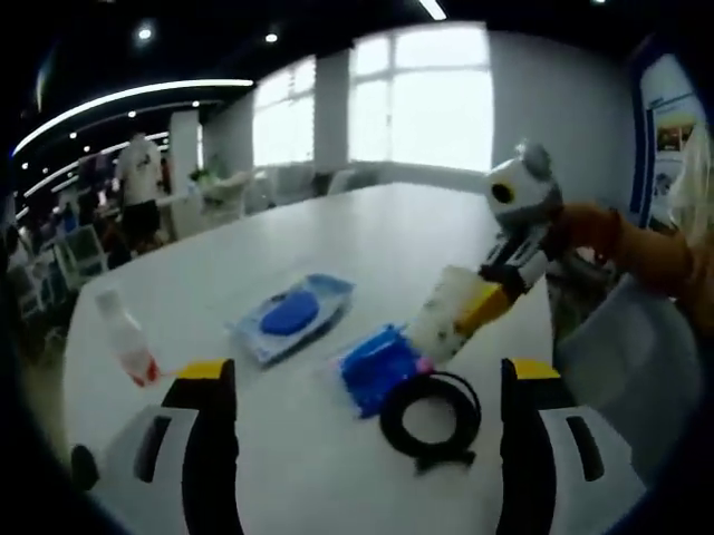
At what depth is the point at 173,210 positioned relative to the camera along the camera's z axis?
2065 mm

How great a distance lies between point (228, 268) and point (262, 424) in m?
0.45

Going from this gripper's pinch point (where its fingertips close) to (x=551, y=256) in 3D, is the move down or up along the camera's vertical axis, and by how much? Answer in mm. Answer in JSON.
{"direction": "up", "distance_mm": 55}

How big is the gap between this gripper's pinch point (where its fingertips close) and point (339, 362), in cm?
19.2

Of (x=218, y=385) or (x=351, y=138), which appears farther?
(x=351, y=138)

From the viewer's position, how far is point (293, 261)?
1.894 feet

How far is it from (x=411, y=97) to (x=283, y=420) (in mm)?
2765

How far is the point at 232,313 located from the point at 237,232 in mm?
536

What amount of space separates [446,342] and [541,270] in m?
0.10

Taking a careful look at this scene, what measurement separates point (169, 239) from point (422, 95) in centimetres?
340.1

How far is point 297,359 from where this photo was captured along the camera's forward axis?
296mm

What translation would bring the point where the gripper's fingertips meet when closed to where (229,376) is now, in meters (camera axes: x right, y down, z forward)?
(-0.055, -0.002, -0.045)

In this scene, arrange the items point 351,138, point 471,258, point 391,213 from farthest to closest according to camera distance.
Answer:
point 351,138, point 391,213, point 471,258

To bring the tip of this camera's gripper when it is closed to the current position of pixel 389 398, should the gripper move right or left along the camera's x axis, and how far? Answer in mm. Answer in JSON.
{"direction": "right", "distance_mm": 29}

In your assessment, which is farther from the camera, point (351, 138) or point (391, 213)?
point (351, 138)

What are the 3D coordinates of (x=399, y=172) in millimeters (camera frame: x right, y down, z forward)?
(371, -989, 2485)

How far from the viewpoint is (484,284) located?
0.624 ft

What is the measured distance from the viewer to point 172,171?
11.571ft

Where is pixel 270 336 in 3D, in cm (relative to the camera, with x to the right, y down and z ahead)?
(-14.5, 11.2, 32.6)

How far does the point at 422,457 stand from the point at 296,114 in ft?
12.90

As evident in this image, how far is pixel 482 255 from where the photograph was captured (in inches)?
24.25

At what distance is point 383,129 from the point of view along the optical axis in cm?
243.1

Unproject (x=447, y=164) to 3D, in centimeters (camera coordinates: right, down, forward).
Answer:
(82.9, -98.9, 217.6)

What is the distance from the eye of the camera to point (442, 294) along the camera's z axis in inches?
8.05

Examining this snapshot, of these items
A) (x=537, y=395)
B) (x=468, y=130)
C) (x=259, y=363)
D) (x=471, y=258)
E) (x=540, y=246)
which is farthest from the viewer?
(x=468, y=130)

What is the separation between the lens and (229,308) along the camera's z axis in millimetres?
389

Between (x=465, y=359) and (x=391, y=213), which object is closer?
(x=465, y=359)
